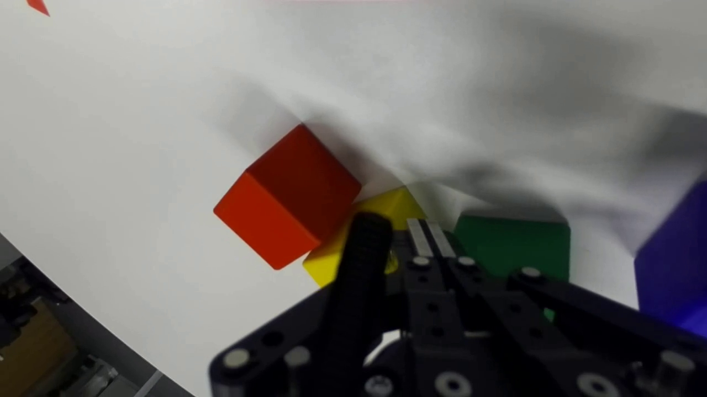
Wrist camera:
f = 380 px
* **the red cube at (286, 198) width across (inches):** 2.7
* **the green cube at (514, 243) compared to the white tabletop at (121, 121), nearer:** green cube
